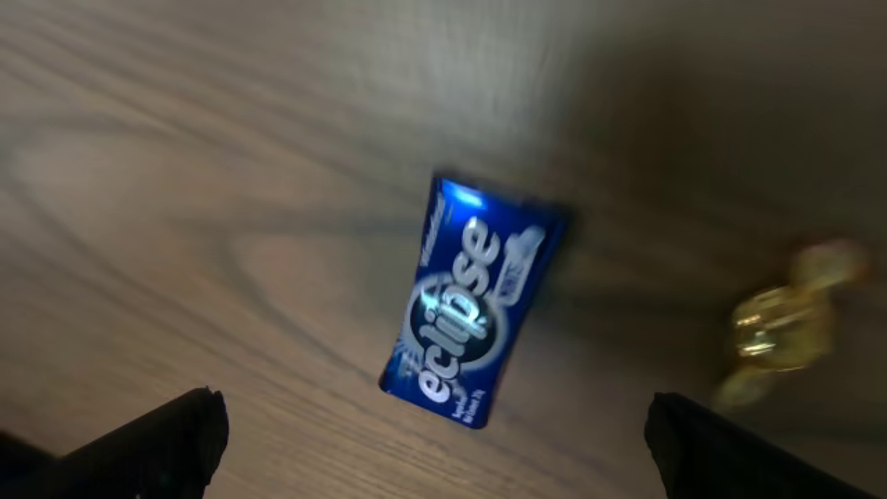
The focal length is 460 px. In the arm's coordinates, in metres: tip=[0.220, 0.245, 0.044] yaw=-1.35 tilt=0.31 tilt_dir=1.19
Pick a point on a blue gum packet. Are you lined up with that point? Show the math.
Blue gum packet: at (474, 318)
Spot straight below the gripper: (475, 322)
Error right in the image ≈ -0.001 m
Error up in the image ≈ 0.001 m
Image right, in the arm's axes = (cos(yaw), sin(yaw)) = (cos(-1.35), sin(-1.35)) = (0.219, -0.976)
Image up, in the arm's axes = (-sin(yaw), cos(yaw)) = (0.976, 0.219)
Move = error right × image right + error up × image up = -0.001 × (0.219, -0.976) + 0.001 × (0.976, 0.219) = (0.001, 0.001) m
Target = tip + move = (0.220, 0.245) + (0.001, 0.001) = (0.221, 0.246) m
Length of the move = √(0.001² + 0.001²) = 0.001 m
Lined up (within 0.02 m)? 0.001 < 0.02, so yes
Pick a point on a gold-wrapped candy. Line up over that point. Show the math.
Gold-wrapped candy: at (779, 318)
Spot straight below the gripper: (475, 322)
Error right in the image ≈ 0.081 m
Error up in the image ≈ 0.006 m
Image right, in the arm's axes = (cos(yaw), sin(yaw)) = (cos(-1.35), sin(-1.35)) = (0.219, -0.976)
Image up, in the arm's axes = (-sin(yaw), cos(yaw)) = (0.976, 0.219)
Move = error right × image right + error up × image up = 0.081 × (0.219, -0.976) + 0.006 × (0.976, 0.219) = (0.024, -0.078) m
Target = tip + move = (0.220, 0.245) + (0.024, -0.078) = (0.244, 0.167) m
Length of the move = √(0.024² + (-0.078)²) = 0.082 m
Lined up to begin with (within 0.02 m)? 0.082 ≥ 0.02, so no
